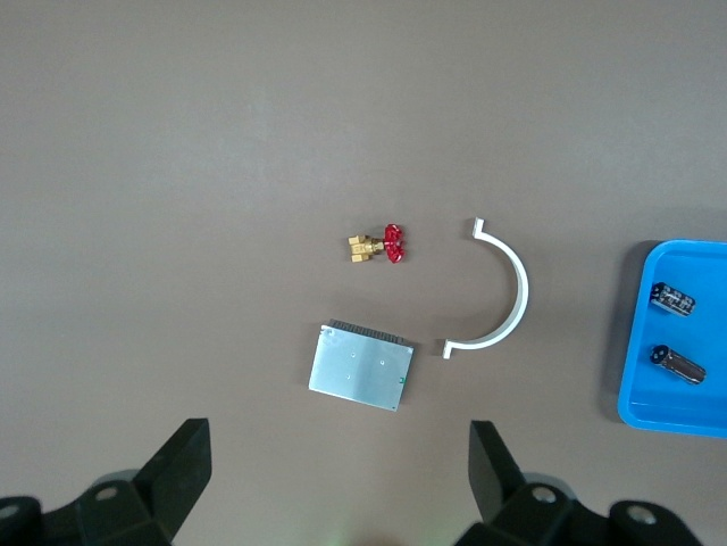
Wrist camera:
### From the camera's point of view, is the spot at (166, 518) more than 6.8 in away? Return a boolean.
False

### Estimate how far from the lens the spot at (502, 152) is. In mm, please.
582 mm.

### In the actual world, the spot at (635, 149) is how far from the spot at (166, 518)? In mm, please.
645 mm.

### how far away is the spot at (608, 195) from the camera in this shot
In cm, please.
58.0 cm.

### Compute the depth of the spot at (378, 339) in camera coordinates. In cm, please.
60.6 cm.

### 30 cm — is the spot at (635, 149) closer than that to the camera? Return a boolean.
False

